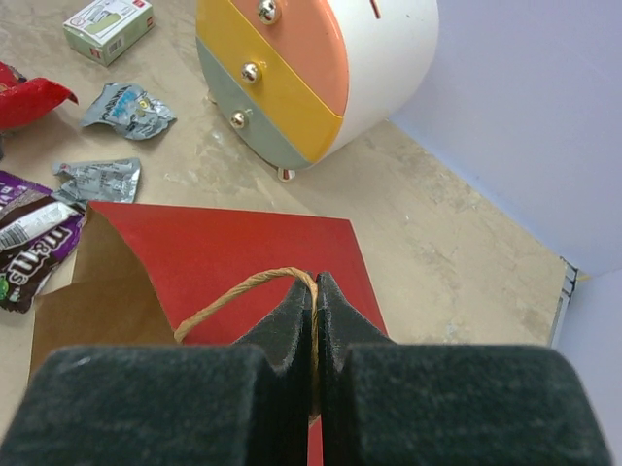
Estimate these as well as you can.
point (464, 145) or point (607, 171) nearer to camera
=> point (607, 171)
Nearer to camera: point (425, 125), or point (415, 59)?
=> point (415, 59)
Point (591, 245) — depth (centimeters)?
=> 62.6
Distance of point (508, 130) relative to point (415, 59) (centimeters)?
=> 23.7
How far off is point (508, 130) from whoever took this picture (centimeters)?
=> 56.7
Estimate the distance from the camera to point (492, 318). [centimeters]
=> 55.7
Checking: how far is point (607, 171) from point (425, 125) (centimeters)?
=> 27.0
How far is point (492, 318) located from point (591, 245) (centimeters)?
=> 23.5
